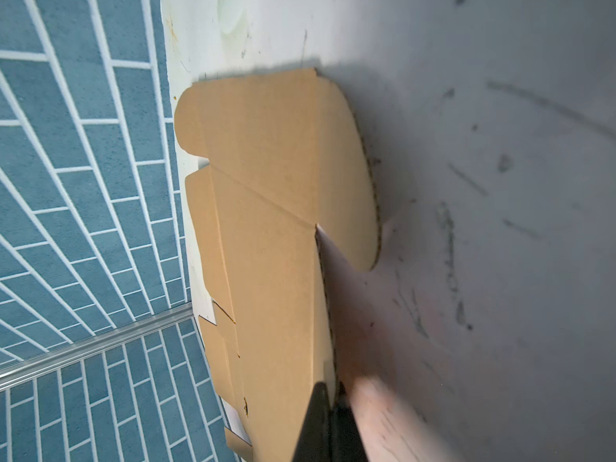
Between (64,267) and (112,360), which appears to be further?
(112,360)

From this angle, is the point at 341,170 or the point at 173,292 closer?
the point at 341,170

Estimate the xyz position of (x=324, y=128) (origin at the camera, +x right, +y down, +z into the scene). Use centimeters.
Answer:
(0.6, -3.0, 8.5)

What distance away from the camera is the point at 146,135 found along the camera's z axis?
368 millimetres

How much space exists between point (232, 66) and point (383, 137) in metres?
0.111

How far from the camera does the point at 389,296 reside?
0.079 meters

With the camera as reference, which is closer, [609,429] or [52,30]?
[609,429]

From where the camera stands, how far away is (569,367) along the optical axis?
0.044 meters

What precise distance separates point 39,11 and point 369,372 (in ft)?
1.211

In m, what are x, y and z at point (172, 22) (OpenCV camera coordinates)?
(-0.108, -0.157, 0.227)

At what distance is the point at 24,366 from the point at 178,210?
520 millimetres

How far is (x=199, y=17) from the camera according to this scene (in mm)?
171

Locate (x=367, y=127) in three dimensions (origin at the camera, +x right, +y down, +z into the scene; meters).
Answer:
(0.017, -0.026, 0.073)

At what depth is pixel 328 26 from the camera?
0.257 feet

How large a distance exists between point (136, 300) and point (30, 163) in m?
0.402

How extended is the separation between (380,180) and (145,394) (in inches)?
31.97

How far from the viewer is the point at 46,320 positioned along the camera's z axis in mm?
553

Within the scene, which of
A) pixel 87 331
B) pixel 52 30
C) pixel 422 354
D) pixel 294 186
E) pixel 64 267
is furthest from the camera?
pixel 87 331

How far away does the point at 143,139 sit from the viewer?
0.370m

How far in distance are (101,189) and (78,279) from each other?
219 mm

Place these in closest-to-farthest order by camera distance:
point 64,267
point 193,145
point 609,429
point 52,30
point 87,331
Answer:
1. point 609,429
2. point 193,145
3. point 52,30
4. point 64,267
5. point 87,331

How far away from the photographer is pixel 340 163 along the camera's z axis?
82mm

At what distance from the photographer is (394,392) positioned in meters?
0.086
